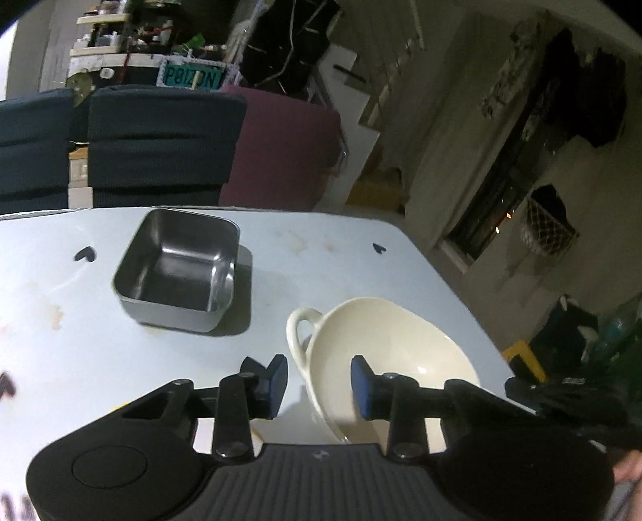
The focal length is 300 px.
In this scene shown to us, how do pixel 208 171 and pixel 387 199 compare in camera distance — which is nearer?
pixel 208 171

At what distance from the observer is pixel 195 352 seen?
228mm

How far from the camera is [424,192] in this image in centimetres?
241.5

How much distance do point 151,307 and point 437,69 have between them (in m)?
2.560

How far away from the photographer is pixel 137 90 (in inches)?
16.87

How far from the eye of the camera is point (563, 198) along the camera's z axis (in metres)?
1.347

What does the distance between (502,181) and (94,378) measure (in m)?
2.486

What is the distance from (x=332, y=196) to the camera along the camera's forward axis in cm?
225.3

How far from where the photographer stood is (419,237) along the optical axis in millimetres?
2460

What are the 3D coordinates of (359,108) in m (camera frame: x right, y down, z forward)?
(0.262, -1.242, 1.719)

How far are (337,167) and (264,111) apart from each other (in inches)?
32.97

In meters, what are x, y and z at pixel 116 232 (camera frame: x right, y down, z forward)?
(-0.232, -0.070, 0.280)

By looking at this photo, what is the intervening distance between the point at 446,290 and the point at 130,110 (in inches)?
28.21

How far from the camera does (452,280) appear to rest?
82.98 inches

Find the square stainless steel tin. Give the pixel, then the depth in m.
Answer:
[176, 264], 0.286 m

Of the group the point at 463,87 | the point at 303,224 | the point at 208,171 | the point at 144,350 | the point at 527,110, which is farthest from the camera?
the point at 463,87

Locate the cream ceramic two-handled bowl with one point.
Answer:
(384, 361)

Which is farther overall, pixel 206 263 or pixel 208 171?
pixel 208 171

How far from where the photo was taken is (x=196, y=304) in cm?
26.3

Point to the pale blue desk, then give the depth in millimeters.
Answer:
(312, 249), 394 millimeters
